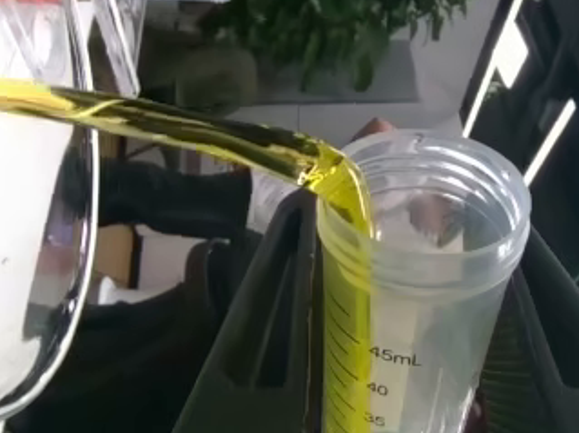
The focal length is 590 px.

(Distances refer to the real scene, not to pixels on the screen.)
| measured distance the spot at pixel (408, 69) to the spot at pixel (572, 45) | 1.9 metres |
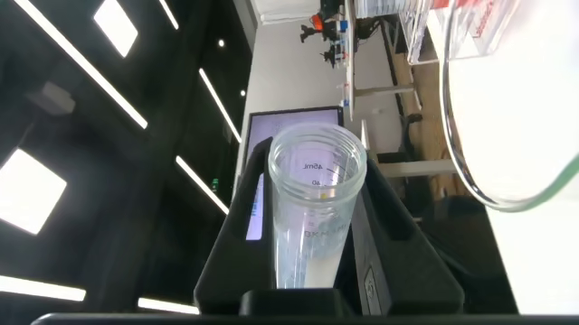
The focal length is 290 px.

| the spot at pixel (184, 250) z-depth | 4.0 metres |
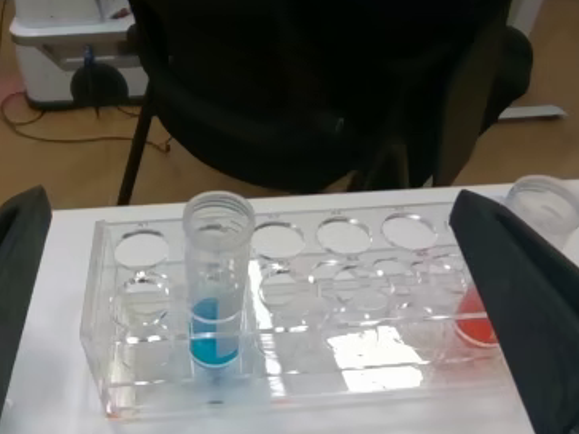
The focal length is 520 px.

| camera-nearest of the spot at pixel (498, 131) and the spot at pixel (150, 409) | the spot at pixel (150, 409) |
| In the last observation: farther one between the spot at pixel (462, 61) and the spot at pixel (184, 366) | the spot at pixel (462, 61) |
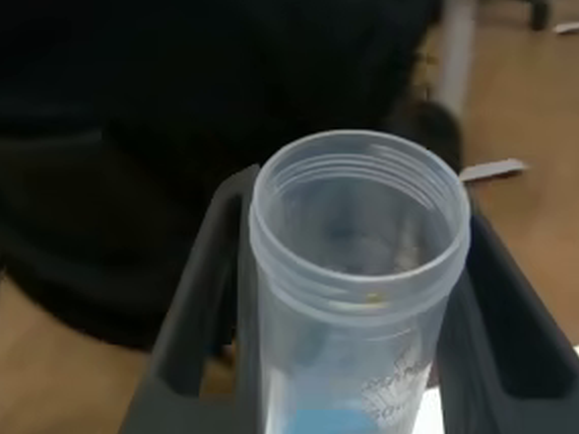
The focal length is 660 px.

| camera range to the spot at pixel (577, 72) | 2.6 metres |
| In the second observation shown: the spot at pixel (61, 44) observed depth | 3.0 metres |
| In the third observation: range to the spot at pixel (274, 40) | 0.7 metres |
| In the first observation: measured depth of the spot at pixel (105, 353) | 0.7 metres |
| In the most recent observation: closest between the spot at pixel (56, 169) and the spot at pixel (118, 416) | the spot at pixel (56, 169) |
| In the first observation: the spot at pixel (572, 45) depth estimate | 4.5 metres |
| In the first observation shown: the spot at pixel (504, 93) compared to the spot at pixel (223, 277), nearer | the spot at pixel (223, 277) |
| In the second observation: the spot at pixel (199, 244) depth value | 4.2 metres |
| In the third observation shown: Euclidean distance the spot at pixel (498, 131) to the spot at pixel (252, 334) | 1.8 metres |
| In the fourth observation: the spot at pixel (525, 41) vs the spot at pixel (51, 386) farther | the spot at pixel (525, 41) |
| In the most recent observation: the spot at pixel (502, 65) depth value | 2.6 metres |
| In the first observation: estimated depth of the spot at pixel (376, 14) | 3.0 metres |
